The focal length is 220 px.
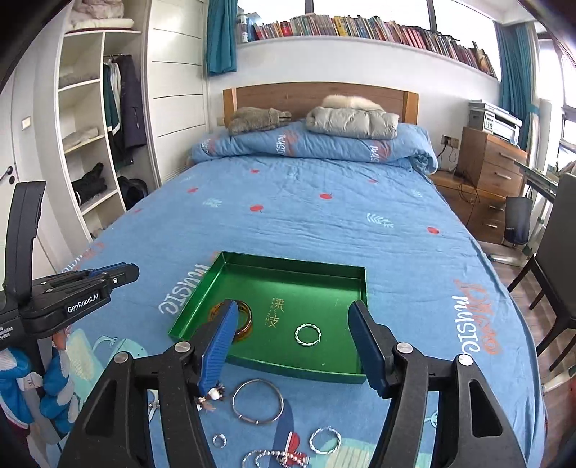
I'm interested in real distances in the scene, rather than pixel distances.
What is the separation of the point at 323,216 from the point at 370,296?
1.054ft

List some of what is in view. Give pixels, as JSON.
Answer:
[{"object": "amber bangle", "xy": [244, 318]}, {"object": "wooden dresser", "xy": [494, 161]}, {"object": "chain", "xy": [274, 456]}, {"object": "twisted silver ring", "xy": [307, 334]}, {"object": "small ring", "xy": [218, 440]}, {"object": "twisted silver hoop", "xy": [325, 440]}]

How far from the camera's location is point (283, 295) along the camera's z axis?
39.8 centimetres

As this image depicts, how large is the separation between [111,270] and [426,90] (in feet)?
6.532

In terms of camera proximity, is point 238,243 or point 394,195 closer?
point 238,243

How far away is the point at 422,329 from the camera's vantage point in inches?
12.57

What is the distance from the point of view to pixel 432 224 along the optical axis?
24.49 inches

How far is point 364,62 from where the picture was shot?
3.877 ft

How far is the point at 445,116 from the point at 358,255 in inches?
65.68

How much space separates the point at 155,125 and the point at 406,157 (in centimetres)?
164.7

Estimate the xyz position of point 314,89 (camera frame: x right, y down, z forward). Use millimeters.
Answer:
(161, -1171, 1366)

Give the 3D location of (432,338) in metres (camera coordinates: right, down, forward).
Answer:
(0.239, 0.159, 0.300)

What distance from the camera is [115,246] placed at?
1.817 feet

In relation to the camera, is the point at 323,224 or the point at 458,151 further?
the point at 458,151

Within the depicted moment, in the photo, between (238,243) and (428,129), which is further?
(428,129)

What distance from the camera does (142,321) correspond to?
1.107 feet

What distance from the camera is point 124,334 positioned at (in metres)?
0.309

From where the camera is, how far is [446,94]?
1.125 m
